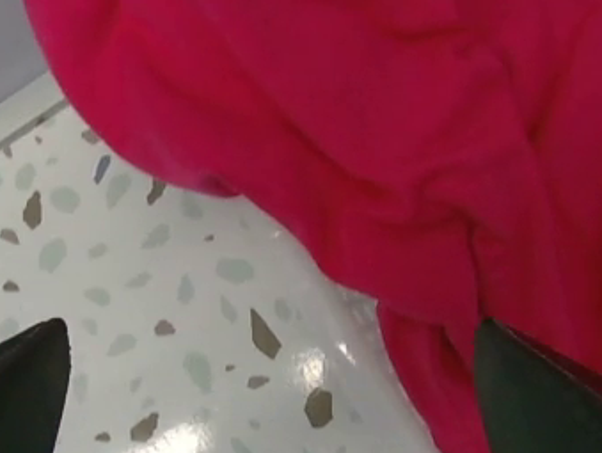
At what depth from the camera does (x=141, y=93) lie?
240 millimetres

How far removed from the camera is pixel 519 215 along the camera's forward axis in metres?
0.225

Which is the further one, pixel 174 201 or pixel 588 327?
pixel 174 201

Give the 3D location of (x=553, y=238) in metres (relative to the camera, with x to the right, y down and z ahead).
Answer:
(0.081, 0.004, 0.228)

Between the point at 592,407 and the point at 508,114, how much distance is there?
0.155 meters

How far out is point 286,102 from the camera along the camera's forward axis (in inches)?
8.61

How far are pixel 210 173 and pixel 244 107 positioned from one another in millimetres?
24

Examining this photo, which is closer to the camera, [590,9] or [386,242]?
[386,242]

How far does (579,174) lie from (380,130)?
2.90 inches

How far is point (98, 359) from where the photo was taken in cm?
36.2

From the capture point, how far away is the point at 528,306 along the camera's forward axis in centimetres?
22.1

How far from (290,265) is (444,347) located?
0.139 m

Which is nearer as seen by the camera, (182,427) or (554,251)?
(554,251)

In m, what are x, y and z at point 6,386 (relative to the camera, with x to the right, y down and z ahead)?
(-0.049, 0.026, 0.112)

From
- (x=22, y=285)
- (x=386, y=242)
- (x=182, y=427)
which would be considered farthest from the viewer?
(x=22, y=285)

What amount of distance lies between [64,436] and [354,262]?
0.733 feet

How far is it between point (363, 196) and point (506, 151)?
0.051 m

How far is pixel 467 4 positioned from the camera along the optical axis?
0.256m

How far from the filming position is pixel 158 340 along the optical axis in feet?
1.175

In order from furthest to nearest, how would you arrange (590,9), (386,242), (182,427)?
(182,427)
(590,9)
(386,242)

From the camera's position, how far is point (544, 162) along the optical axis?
0.242m

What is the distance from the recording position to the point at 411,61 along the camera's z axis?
23.3 cm

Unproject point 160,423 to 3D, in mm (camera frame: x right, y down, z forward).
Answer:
(-72, 101, 352)
